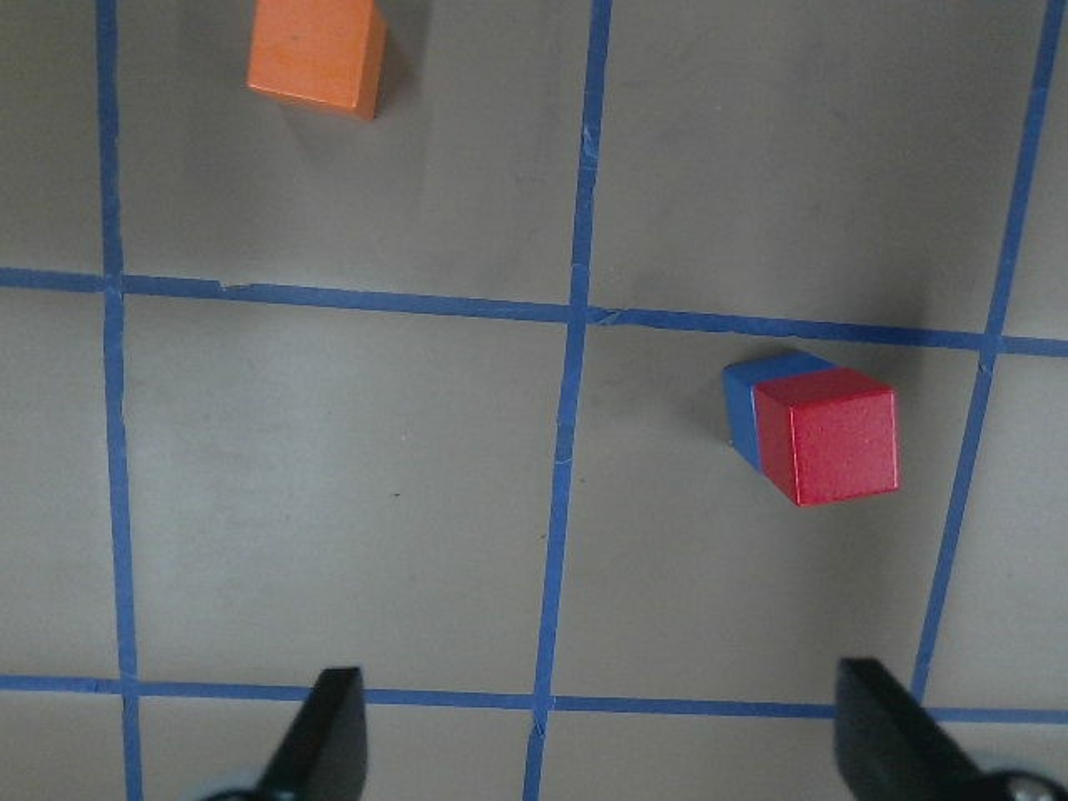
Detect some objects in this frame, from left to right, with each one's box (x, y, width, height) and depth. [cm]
1. orange cube: [247, 0, 138, 120], 33.8 cm
2. blue cube: [723, 352, 111, 120], 40.4 cm
3. red cube: [756, 367, 143, 139], 34.4 cm

